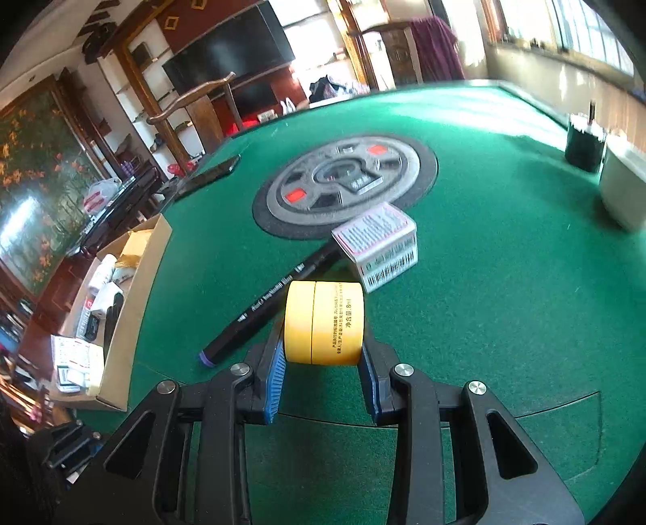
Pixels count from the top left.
Q1. Compared to the point at (361,359), how much farther from the lens is the point at (519,197)?
A1. 0.074 metres

Q2. Judging from the image, how far is the point at (491,152) from the point at (346,400)?
A2. 0.295 metres

Q3. distance camera the point at (346,400)
A3. 0.121 metres

Q4. What is the true 3D distance from the point at (318,178) to the point at (361,359)?
A4. 0.243 metres

Q5. How far does the camera sit from the point at (491,152)?
A5. 0.219 metres

Q6. Where along the depth axis is the point at (251,92), counting from the camera?
A6. 1.849 metres

